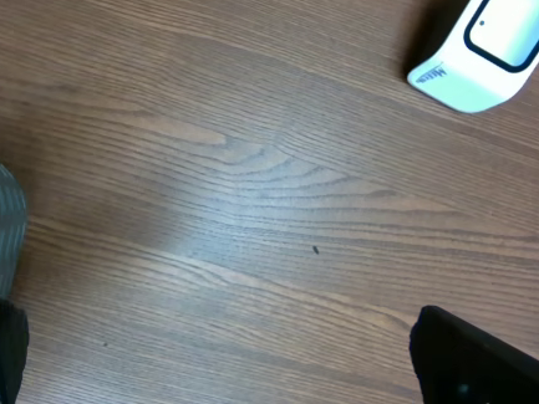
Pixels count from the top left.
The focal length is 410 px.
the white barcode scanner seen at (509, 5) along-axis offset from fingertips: 12.6 in
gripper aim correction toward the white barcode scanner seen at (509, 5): right: 10.4 in; up: 2.2 in
